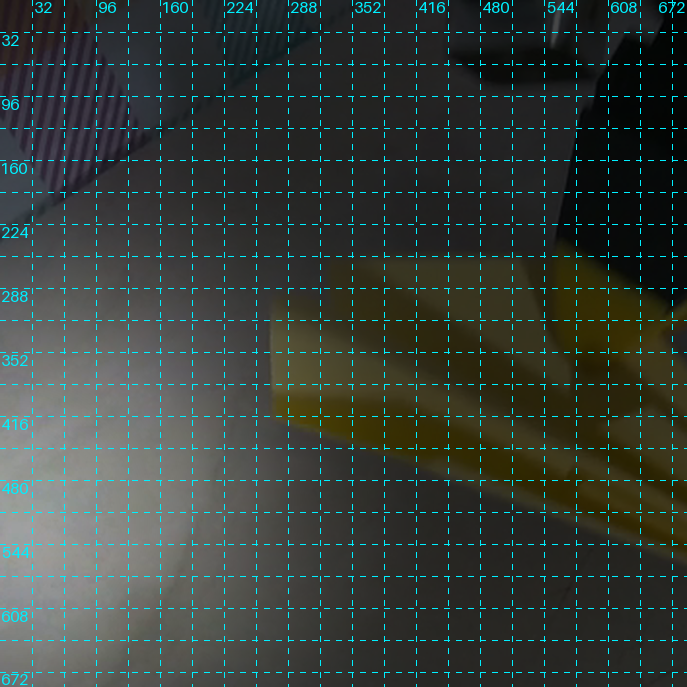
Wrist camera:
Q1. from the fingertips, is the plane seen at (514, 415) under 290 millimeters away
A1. yep

